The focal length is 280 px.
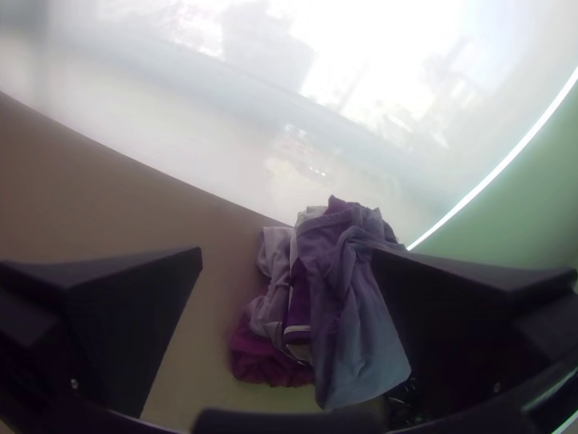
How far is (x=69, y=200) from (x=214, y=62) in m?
0.43

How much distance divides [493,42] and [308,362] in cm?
72.2

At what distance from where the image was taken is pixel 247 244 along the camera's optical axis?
0.58 metres

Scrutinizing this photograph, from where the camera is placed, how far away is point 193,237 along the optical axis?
0.53 m

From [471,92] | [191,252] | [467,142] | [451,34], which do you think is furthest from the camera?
[467,142]

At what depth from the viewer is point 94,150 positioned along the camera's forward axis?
1.712 feet

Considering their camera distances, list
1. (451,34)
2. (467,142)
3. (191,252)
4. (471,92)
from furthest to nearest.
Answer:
(467,142), (471,92), (451,34), (191,252)

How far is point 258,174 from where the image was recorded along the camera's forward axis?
71.5 centimetres

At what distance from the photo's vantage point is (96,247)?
42.2 centimetres

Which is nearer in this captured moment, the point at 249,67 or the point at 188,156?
the point at 249,67

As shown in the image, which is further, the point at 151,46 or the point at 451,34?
the point at 151,46

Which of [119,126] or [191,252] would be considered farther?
[119,126]

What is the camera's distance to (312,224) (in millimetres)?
448

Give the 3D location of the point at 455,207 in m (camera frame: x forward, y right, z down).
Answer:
(0.712, 0.493, -0.015)

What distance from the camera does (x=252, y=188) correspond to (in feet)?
2.22

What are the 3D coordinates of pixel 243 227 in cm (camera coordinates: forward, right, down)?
(59.9, -9.9, 2.5)

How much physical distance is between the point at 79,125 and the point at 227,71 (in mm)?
450

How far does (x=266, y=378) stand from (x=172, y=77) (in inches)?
25.65

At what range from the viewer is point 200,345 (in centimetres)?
41.9

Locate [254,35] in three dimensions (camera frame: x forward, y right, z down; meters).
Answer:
(0.457, -0.070, -0.355)

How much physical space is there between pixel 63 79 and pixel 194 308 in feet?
2.50

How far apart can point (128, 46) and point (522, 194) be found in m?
1.11

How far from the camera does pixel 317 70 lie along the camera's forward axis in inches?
19.64
